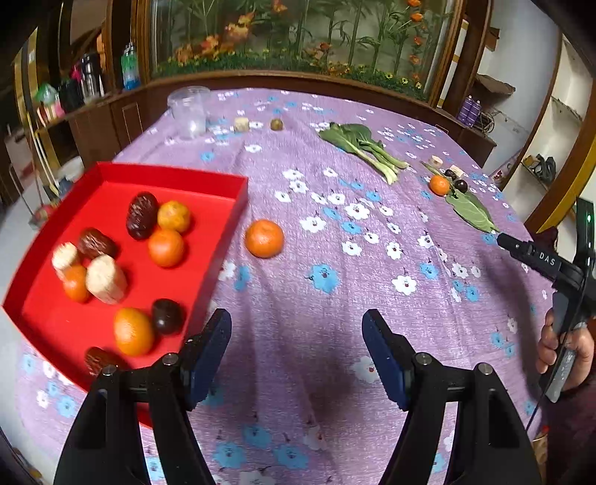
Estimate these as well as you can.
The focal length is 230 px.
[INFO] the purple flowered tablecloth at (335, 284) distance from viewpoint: 19.8 cm
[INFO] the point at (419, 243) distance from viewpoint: 24.5 cm
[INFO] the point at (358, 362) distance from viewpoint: 15.6 cm
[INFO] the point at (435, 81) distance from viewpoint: 96.2 cm
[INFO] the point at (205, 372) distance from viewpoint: 7.4 cm
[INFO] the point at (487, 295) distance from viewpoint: 21.1 cm
